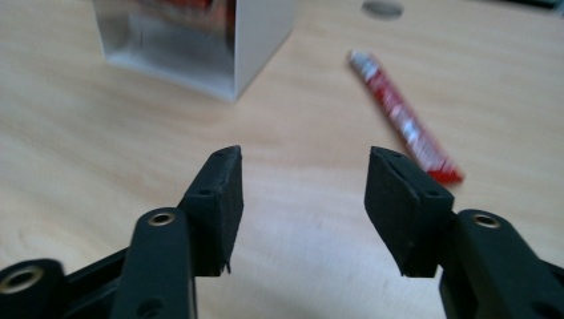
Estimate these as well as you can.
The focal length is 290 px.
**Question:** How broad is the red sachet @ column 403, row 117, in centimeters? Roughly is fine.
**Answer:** 2 cm.

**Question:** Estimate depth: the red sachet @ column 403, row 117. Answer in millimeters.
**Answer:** 215 mm.

